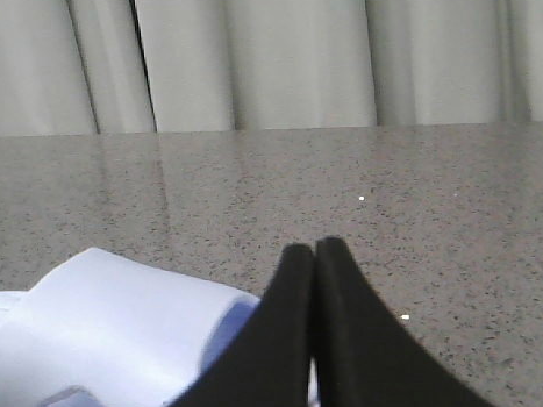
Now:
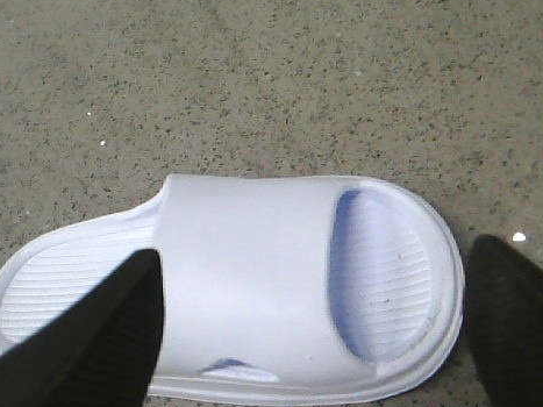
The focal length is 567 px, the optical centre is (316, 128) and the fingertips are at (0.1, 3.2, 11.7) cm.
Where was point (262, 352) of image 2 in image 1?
[115, 388]
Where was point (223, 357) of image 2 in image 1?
[74, 385]
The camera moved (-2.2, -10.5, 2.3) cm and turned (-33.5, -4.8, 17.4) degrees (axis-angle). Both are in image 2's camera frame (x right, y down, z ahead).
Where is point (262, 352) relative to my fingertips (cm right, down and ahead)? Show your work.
In image 1: (115, 388)
Lens distortion: small
Without the rotation = (115, 388) rotated by (33.5, 4.8, -17.4) degrees = (213, 78)
Parallax in y = 78 - 352 = -274 px
Pixels from centre = 78 - 128 = -50 px
Depth = (focal length * move down - pixels from centre * move ahead) / parallax = (567 * (-10.5) - (-50) * 2.3) / (-274) = (-5953.5 - (-115)) / (-274) = -5838.5 / (-274) = 21.3 cm
Right of the camera = (x - centre x) * depth / focal length = (262 - 316) * 21.3 / 567 = -2.0 cm
Down from the camera = (y - centre y) * depth / focal length = (352 - 128) * 21.3 / 567 = 8.4 cm
Offset = (right, down, depth) - fingertips = (-2.0, 8.4, 21.3) - (0.1, 3.2, 11.7) = (-2.1, 5.2, 9.6) cm
Would the fingertips close on that exact spot? no
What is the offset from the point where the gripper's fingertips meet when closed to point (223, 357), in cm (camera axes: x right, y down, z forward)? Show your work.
In image 1: (74, 385)
Lens distortion: small
Without the rotation = (74, 385) rotated by (33.5, 4.8, -17.4) degrees = (179, 85)
Parallax in y = 85 - 357 = -272 px
Pixels from centre = 85 - 128 = -43 px
Depth = (focal length * move down - pixels from centre * move ahead) / parallax = (567 * (-10.5) - (-43) * 2.3) / (-272) = (-5953.5 - (-98.9)) / (-272) = -5854.6 / (-272) = 21.5 cm
Right of the camera = (x - centre x) * depth / focal length = (223 - 316) * 21.5 / 567 = -3.5 cm
Down from the camera = (y - centre y) * depth / focal length = (357 - 128) * 21.5 / 567 = 8.7 cm
Offset = (right, down, depth) - fingertips = (-3.5, 8.7, 21.5) - (0.1, 3.2, 11.7) = (-3.6, 5.5, 9.8) cm
Would the fingertips close on that exact spot? no
